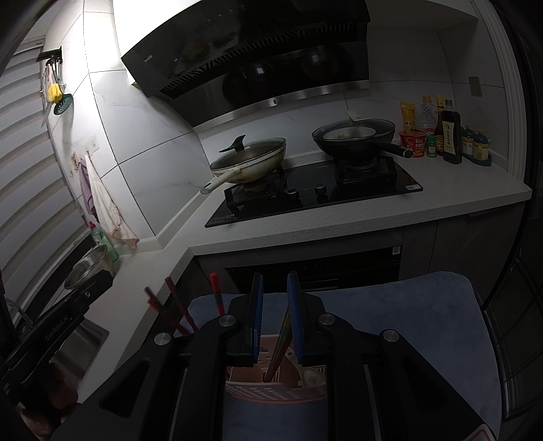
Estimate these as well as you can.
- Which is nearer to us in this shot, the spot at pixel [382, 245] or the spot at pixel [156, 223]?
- The spot at pixel [382, 245].
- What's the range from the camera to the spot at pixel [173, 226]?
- 78.1 cm.
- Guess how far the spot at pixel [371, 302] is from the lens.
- 36.6 cm.
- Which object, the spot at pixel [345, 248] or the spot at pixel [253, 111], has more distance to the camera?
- The spot at pixel [253, 111].
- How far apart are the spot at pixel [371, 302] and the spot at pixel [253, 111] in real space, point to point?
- 90.2 cm.
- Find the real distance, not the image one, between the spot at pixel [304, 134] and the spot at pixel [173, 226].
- 73.5 cm.
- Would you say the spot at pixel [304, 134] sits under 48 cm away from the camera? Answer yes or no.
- No.
